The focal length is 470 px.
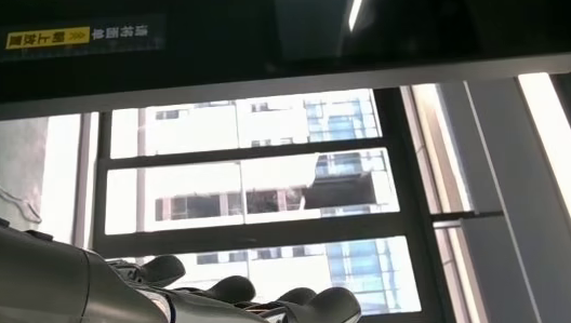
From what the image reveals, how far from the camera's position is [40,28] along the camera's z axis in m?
0.47

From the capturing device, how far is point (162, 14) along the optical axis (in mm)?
485

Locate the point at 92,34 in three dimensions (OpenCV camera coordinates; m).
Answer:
(-0.204, -0.135, 0.473)

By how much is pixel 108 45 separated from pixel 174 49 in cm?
7.0

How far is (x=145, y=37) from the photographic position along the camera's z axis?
474mm

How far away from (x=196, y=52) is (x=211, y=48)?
16mm

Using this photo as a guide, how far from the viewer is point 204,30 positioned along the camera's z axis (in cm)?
48.2

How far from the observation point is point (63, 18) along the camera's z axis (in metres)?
0.48

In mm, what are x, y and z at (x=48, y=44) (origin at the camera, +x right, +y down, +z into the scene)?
(-249, -123, 466)

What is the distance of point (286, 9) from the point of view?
19.66 inches

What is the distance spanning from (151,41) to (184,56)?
0.04m

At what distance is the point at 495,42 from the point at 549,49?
2.11 inches

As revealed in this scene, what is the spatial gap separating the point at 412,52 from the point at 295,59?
0.12 m

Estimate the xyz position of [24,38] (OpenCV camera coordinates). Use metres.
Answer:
(-0.277, -0.132, 0.467)

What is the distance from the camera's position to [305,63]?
1.568 feet

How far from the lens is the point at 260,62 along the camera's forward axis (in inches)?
18.67

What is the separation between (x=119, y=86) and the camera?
454 mm

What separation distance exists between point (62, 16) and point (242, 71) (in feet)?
0.68
